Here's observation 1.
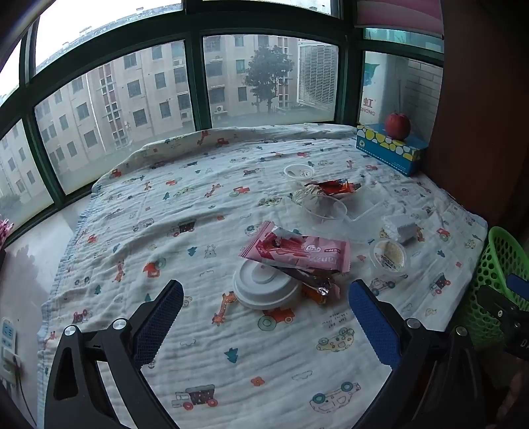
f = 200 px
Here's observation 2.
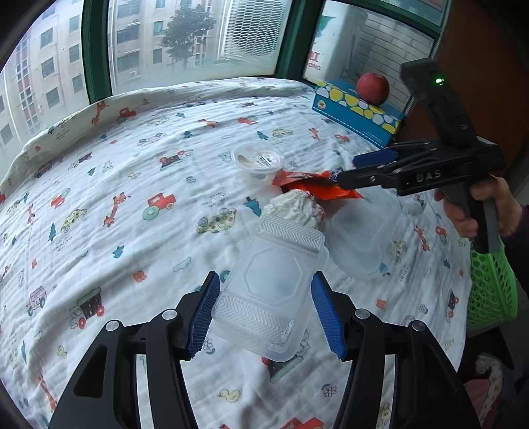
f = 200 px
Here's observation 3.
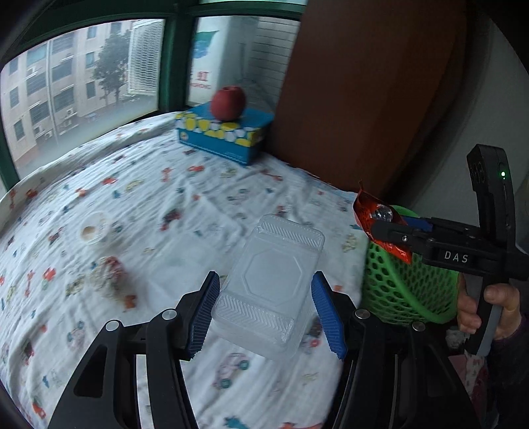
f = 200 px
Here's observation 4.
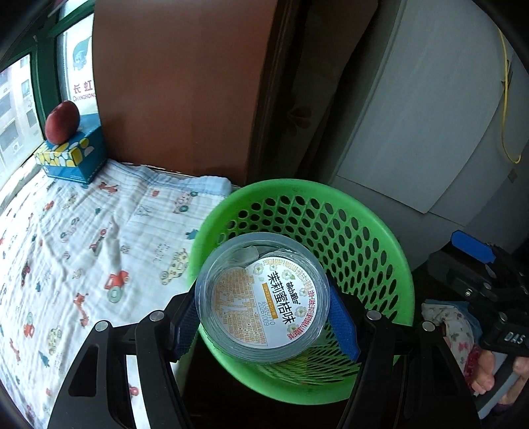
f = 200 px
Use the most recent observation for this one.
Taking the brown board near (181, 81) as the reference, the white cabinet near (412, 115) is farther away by 5.1 inches.
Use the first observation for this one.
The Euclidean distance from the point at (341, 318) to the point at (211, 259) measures 8.2 inches.
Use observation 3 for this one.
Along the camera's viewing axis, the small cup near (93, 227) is 9.9 inches out.
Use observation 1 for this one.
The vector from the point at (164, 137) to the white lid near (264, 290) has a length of 23.8 inches.
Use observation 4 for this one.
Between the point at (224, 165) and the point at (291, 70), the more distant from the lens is the point at (291, 70).
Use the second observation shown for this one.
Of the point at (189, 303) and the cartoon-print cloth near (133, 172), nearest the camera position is the point at (189, 303).
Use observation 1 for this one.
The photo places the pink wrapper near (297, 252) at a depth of 9.7 inches.
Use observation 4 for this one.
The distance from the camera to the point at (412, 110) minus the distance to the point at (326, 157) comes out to -11.1 inches.
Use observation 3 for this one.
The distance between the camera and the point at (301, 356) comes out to 8.2 inches.
